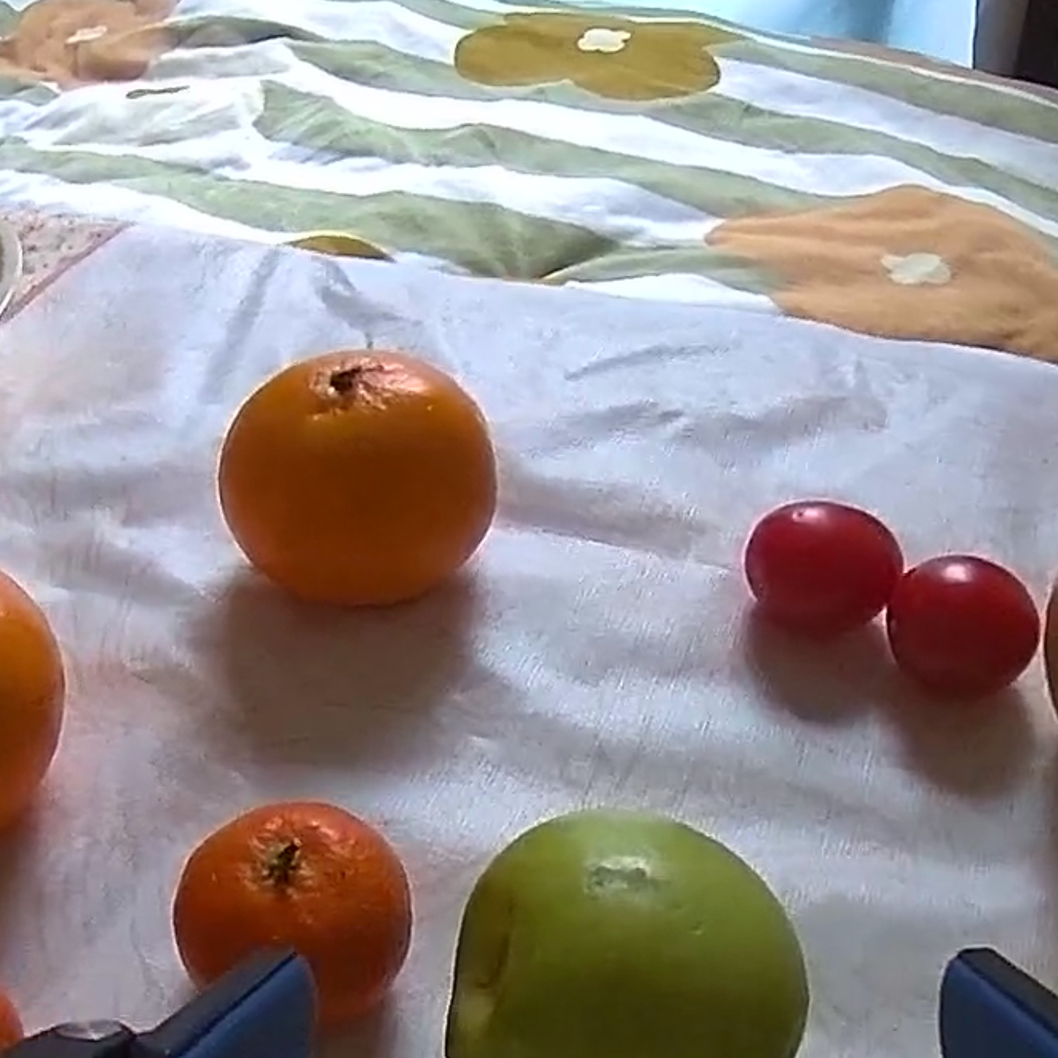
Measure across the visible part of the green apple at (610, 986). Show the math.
Physical span ≈ 5.0 cm
Opposite edges: (456, 966), (806, 1012)
Span in pixels = √((806 - 456)² + (1012 - 966)²) = 353 px
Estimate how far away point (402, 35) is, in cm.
102.3
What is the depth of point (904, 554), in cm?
28.1
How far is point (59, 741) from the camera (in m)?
0.22
